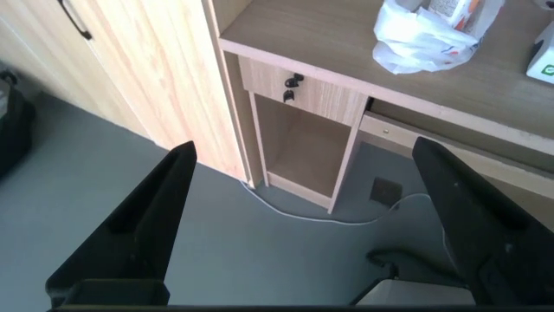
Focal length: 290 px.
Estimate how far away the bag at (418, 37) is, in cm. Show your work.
Actual size ≈ 16.8 cm
Opposite edges: (376, 37), (482, 37)
Size in pixels = 482 - 376 = 106 px
Distance = focal length × actual size / size in pixels = 290 × 16.8 / 106 = 46.0 cm
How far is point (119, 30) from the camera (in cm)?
69.6
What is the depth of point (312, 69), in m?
0.546
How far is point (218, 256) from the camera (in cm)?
106.9
